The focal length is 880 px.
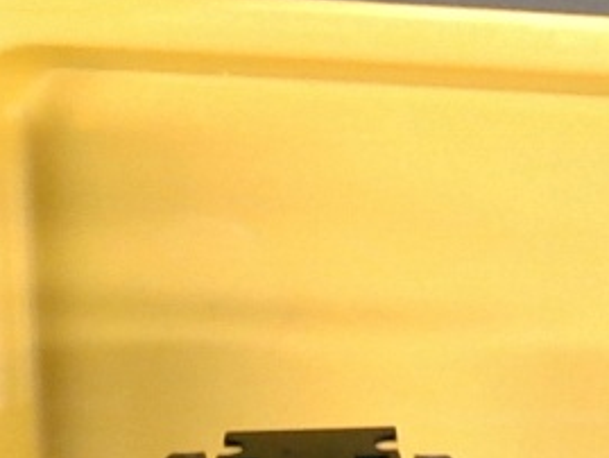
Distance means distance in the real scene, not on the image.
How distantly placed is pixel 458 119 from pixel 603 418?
109 millimetres

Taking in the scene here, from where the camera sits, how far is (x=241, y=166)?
0.25m

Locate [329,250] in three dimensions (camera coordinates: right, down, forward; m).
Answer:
(0.008, 0.006, 0.259)

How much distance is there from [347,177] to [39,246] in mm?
90

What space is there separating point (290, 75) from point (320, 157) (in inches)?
0.98

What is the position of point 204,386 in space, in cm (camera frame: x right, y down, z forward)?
(-3.0, 4.8, 27.1)

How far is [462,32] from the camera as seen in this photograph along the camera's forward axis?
21.5cm

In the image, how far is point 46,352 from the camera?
265mm

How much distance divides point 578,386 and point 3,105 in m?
0.19

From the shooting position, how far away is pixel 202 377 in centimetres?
27.0

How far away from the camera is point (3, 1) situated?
8.28 inches

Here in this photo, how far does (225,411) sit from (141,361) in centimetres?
3.0

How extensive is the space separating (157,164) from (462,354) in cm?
10.9

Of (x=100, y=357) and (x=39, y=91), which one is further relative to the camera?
(x=100, y=357)

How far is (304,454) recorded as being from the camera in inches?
6.23

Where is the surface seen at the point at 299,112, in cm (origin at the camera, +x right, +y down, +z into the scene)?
(-0.1, -3.3, 24.7)

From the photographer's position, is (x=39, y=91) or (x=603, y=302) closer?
(x=39, y=91)

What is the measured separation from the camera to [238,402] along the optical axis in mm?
273

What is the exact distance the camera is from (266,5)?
8.37 inches

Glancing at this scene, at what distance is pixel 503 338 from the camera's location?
26.8 cm
